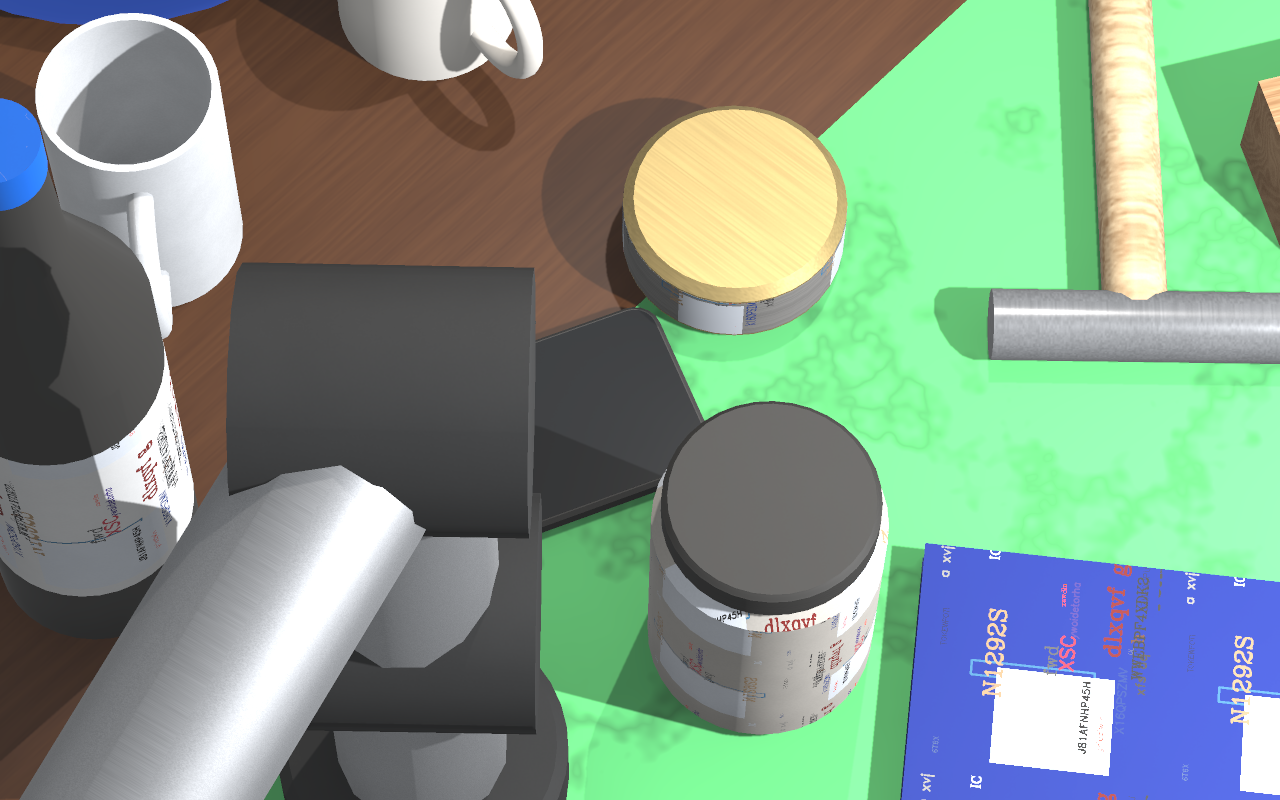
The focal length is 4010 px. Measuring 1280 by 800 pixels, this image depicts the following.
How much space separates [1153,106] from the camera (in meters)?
1.551

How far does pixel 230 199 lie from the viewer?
150.5 centimetres

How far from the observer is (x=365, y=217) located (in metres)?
1.549

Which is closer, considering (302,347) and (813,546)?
(302,347)

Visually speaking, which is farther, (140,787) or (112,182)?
(112,182)

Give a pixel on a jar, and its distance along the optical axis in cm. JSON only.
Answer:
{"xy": [765, 567], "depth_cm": 135.4}

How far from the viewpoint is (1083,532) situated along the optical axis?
1.494 m

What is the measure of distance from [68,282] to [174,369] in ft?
0.802

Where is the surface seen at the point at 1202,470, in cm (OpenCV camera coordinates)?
(21.1, 2.6, 150.6)

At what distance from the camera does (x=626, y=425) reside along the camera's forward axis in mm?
1502

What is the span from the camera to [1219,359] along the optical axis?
1.512 m

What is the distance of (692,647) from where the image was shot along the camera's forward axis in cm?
140.2

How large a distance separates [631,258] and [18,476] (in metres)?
0.282

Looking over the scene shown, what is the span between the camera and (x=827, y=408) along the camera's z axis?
1.516m

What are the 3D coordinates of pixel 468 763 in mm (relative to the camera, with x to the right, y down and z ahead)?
(-58, 124, 1368)

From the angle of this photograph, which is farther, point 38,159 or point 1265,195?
point 1265,195

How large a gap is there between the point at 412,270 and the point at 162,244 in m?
0.347

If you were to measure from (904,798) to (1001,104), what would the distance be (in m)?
0.299
